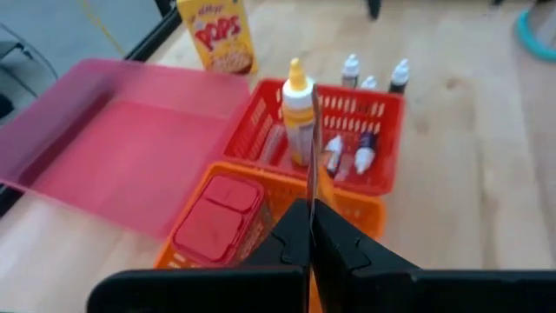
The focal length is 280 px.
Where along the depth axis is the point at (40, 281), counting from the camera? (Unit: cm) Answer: 26.8 cm
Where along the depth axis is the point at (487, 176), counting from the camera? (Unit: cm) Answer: 26.7 cm
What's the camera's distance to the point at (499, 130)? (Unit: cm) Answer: 29.5 cm
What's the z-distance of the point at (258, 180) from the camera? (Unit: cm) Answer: 24.3 cm
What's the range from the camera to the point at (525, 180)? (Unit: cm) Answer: 26.0 cm
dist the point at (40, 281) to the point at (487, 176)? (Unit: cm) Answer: 44.1 cm
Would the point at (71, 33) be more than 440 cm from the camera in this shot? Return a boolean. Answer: false
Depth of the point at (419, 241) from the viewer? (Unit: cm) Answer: 24.1 cm
